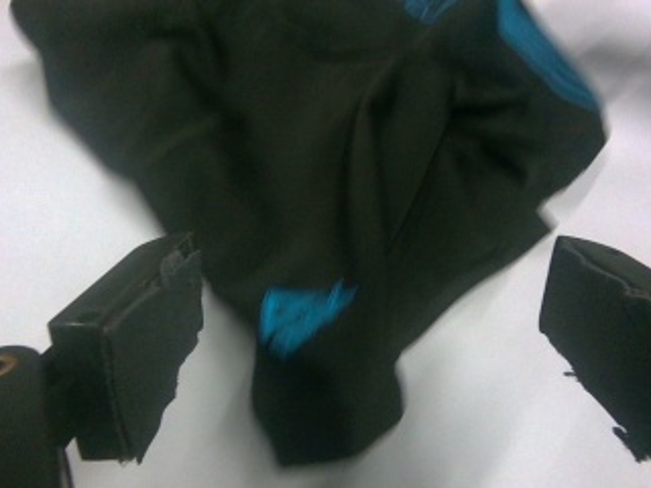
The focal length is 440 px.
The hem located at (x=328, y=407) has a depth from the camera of 14 cm.
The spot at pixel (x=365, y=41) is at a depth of 30 cm.
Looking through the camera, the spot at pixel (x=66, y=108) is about 24 cm away.
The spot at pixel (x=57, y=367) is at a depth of 6 cm.
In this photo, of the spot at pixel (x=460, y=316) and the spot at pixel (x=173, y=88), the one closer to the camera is the spot at pixel (x=460, y=316).
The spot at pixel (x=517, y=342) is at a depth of 18 cm.
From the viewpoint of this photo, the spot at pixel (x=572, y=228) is 22 cm away.
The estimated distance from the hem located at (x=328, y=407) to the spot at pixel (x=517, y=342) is 9 cm.
